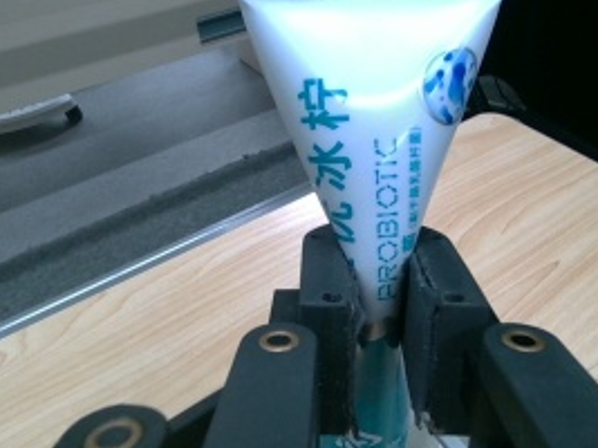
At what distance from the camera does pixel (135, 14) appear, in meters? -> 1.217m
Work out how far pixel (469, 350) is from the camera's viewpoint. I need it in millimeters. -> 77mm
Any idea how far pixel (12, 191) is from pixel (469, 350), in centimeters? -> 167.0cm
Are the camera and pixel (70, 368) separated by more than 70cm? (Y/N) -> N
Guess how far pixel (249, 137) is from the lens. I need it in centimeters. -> 162.2cm
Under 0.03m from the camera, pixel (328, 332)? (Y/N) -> N
